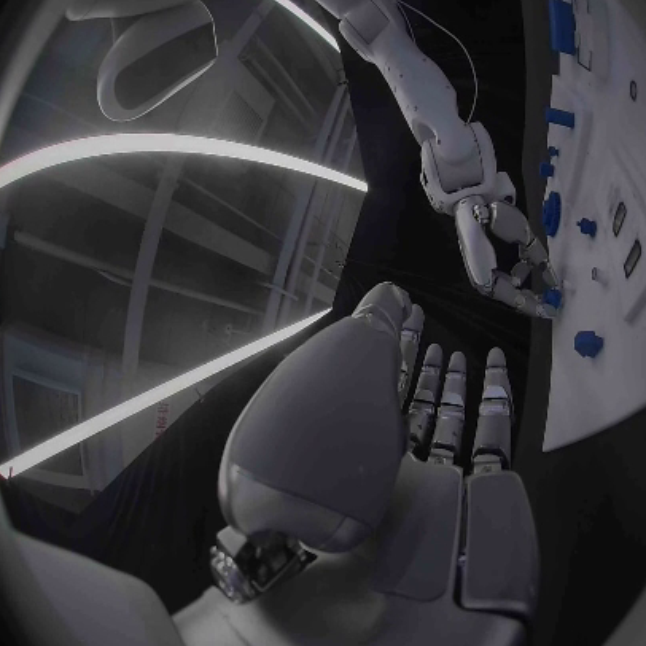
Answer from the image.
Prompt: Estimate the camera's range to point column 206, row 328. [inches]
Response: It's 94.5 inches away.

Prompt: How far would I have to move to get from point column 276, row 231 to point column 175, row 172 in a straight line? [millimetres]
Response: approx 1320 millimetres

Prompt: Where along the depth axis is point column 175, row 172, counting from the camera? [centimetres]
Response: 149.6 centimetres from the camera.

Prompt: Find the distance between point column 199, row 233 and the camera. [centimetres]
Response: Looks like 185.1 centimetres.

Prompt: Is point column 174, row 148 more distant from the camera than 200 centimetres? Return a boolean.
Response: false

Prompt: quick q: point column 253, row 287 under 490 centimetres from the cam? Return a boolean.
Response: true

